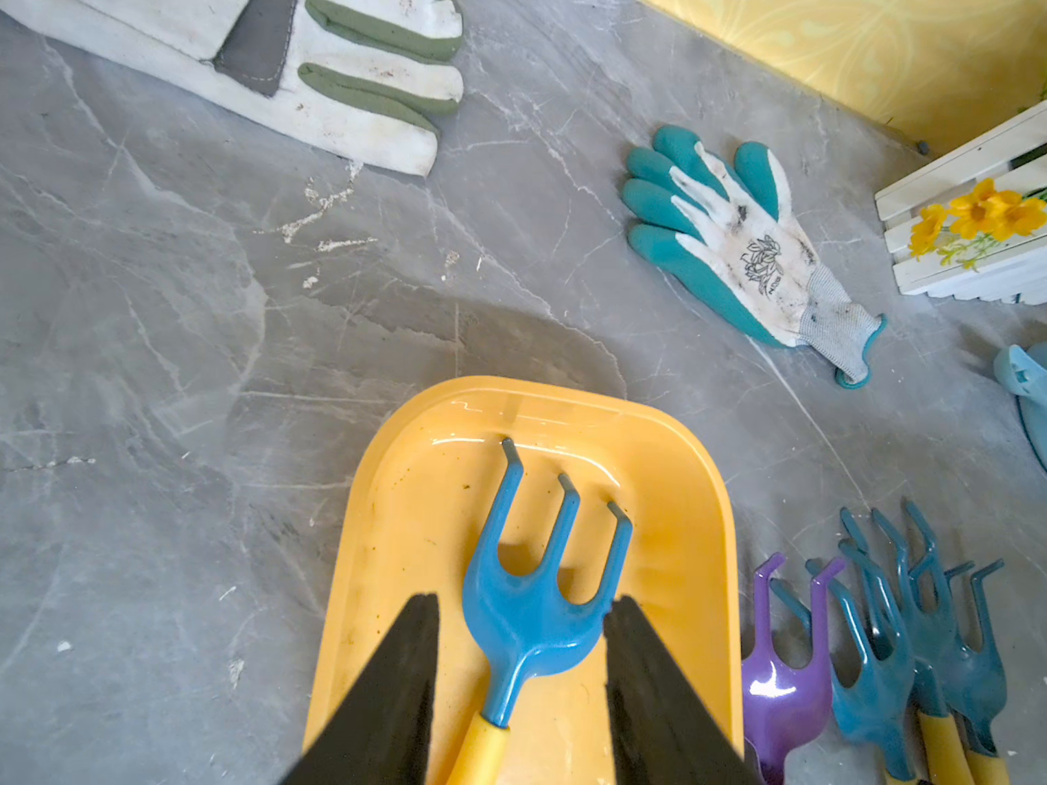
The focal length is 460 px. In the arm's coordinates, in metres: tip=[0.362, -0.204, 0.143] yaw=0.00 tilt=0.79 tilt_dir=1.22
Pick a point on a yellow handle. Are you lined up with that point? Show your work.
Yellow handle: pixel (481, 755)
Where the gripper would land, going straight down: (419, 548)
Error right in the image ≈ 0.027 m
Error up in the image ≈ -0.075 m
Image right, in the arm's axes = (cos(yaw), sin(yaw)) = (cos(0.00), sin(0.00)) = (1.000, 0.000)
Image up, in the arm's axes = (-sin(yaw), cos(yaw)) = (0.000, 1.000)
Move = error right × image right + error up × image up = 0.027 × (1.000, 0.000) + (-0.075) × (0.000, 1.000) = (0.027, -0.075) m
Goal = tip + move = (0.362, -0.204) + (0.027, -0.075) = (0.389, -0.279) m
Distance to move = √(0.027² + (-0.075)²) = 0.080 m
Lined up (within 0.02 m)? 0.080 ≥ 0.02, so no
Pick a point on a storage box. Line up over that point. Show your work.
Storage box: pixel (407, 504)
Where the gripper would land, going straight down: (419, 548)
Error right in the image ≈ -0.006 m
Error up in the image ≈ 0.020 m
Image right, in the arm's axes = (cos(yaw), sin(yaw)) = (cos(0.00), sin(0.00)) = (1.000, 0.000)
Image up, in the arm's axes = (-sin(yaw), cos(yaw)) = (0.000, 1.000)
Move = error right × image right + error up × image up = -0.006 × (1.000, 0.000) + 0.020 × (0.000, 1.000) = (-0.006, 0.020) m
Goal = tip + move = (0.362, -0.204) + (-0.006, 0.020) = (0.356, -0.184) m
Distance to move = √((-0.006)² + 0.020²) = 0.021 m
Lined up to begin with (within 0.02 m)? 0.021 ≥ 0.02, so no
